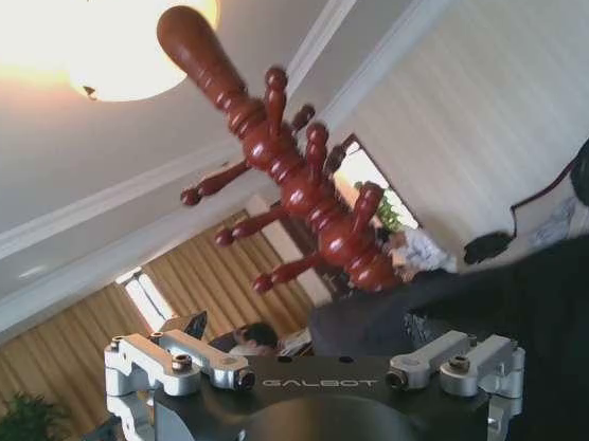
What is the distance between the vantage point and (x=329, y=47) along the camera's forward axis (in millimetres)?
3116

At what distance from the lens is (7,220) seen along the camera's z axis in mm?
2622

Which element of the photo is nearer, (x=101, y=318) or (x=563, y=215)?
(x=563, y=215)

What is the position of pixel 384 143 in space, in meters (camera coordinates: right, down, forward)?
(0.911, -0.790, 4.279)

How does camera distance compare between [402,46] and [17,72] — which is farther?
[402,46]

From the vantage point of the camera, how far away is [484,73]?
10.824 feet

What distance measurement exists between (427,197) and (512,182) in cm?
84.2

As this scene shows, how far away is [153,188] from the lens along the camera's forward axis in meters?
3.37

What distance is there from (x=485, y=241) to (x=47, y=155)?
349.6 centimetres

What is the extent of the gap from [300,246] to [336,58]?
2.15 metres

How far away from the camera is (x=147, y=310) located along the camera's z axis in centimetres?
445.1

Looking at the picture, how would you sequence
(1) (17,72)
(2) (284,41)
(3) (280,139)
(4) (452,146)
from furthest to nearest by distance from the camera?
1. (4) (452,146)
2. (2) (284,41)
3. (1) (17,72)
4. (3) (280,139)

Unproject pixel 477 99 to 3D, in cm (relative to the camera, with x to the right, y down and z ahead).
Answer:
(149.3, -98.9, 343.0)

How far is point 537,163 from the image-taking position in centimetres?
331.0

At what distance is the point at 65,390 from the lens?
3.87 m

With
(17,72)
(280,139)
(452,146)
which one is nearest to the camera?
(280,139)

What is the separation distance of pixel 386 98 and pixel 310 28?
1.38 metres

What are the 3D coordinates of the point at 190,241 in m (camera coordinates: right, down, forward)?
(-1.252, 0.255, 4.949)

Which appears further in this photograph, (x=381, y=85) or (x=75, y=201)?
(x=381, y=85)

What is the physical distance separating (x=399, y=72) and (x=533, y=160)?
1.37 m

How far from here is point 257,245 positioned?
5275 millimetres

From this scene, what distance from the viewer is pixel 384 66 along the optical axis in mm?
3869

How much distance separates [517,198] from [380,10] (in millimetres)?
1912
